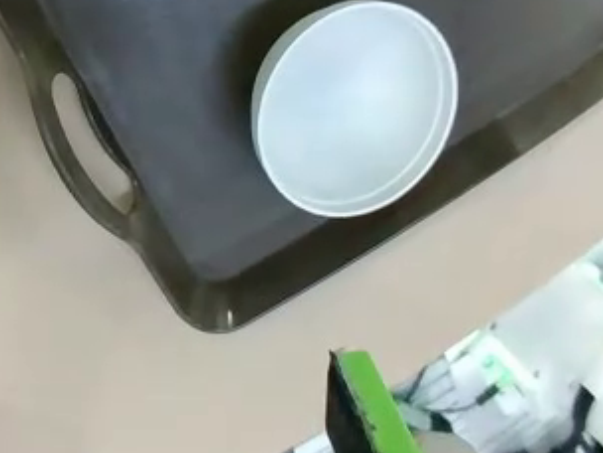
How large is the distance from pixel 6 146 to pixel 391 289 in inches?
11.07

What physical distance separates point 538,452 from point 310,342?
659mm

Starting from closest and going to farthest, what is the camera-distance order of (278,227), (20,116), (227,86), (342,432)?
(342,432)
(20,116)
(227,86)
(278,227)

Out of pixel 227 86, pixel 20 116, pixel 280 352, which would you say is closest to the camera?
pixel 20 116

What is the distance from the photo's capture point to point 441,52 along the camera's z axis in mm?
364

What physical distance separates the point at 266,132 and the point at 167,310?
15.0 cm

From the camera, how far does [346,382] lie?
0.133 metres

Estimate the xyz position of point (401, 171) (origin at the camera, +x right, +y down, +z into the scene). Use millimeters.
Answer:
(55, -29, 392)

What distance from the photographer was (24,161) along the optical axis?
0.357 metres

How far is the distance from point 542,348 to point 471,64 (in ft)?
1.268

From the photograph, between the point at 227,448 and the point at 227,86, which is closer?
the point at 227,86

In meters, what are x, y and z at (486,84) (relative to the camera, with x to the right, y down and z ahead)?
(0.122, -0.089, 0.453)

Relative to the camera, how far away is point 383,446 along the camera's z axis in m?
0.116

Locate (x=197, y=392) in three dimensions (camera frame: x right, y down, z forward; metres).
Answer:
(-0.068, 0.114, 0.479)

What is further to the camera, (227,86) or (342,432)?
(227,86)

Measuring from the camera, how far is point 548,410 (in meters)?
0.751

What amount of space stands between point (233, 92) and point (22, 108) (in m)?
0.113

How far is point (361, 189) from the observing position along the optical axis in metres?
0.387

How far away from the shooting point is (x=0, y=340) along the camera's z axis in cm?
40.1

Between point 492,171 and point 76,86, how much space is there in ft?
0.872

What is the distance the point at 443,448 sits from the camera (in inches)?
4.63

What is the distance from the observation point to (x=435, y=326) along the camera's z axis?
0.546m

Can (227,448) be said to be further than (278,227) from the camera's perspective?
Yes
